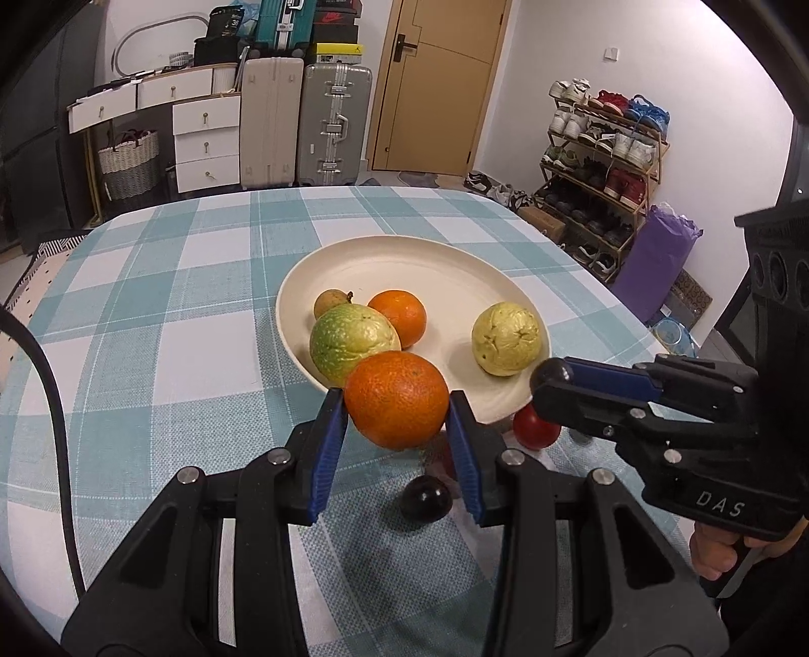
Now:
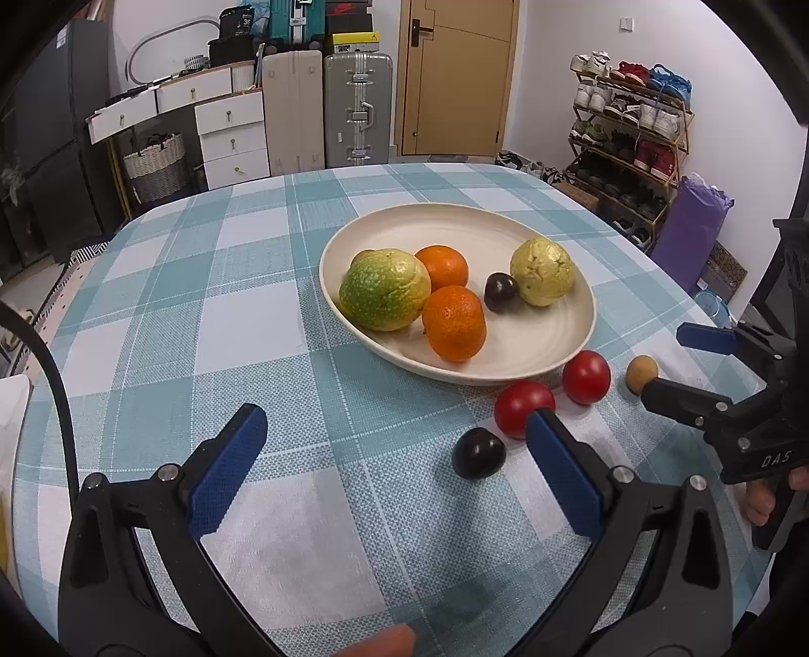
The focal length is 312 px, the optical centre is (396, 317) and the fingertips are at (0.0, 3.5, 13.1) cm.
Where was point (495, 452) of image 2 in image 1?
[441, 499]
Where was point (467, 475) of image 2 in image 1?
[415, 519]
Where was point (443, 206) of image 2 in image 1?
[407, 239]
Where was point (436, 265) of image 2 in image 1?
[394, 313]
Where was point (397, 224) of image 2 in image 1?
[359, 256]
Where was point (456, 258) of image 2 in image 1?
[416, 306]
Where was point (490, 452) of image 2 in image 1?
[436, 499]
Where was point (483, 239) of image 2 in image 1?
[444, 276]
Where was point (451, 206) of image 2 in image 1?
[416, 240]
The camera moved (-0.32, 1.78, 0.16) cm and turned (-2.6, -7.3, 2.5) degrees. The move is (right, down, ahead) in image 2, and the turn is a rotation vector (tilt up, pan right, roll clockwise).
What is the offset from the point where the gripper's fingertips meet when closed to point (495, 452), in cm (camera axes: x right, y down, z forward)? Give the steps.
In image 1: (441, 499)
Lens distortion: too large to triangulate
Depth by eye ≈ 11.9 cm
Right of the camera ≈ 4.2 cm
Down from the camera ≈ 5.7 cm
From the fingertips = (right, down, depth) - fingertips = (4.2, 5.7, 11.9) - (0.0, 3.5, 13.1) = (4.2, 2.2, -1.2) cm
Between the fingers? no
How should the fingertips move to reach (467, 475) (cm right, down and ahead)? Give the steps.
In image 1: (415, 519)
Lens distortion: too large to triangulate
Depth by eye ≈ 11.9 cm
Right of the camera ≈ 3.1 cm
Down from the camera ≈ 6.8 cm
From the fingertips = (right, down, depth) - fingertips = (3.1, 6.8, 11.9) - (0.0, 3.5, 13.1) = (3.1, 3.3, -1.2) cm
Between the fingers? no
